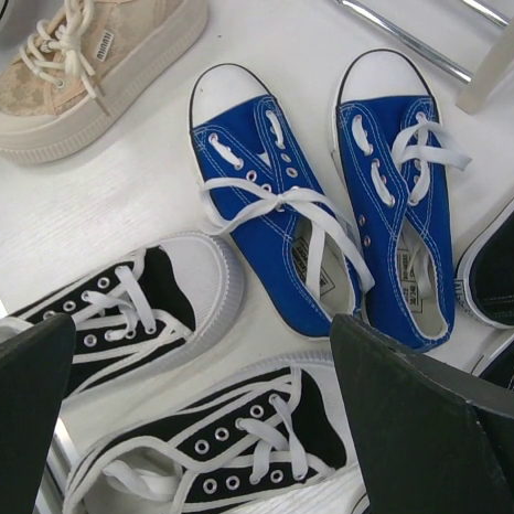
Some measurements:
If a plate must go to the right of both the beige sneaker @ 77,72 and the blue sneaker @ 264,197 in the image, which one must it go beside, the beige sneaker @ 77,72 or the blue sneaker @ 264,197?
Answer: The blue sneaker
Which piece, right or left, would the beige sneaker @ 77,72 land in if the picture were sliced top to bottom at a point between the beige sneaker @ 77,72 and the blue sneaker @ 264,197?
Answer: Left
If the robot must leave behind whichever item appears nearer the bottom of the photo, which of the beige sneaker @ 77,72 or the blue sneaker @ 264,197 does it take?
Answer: The beige sneaker
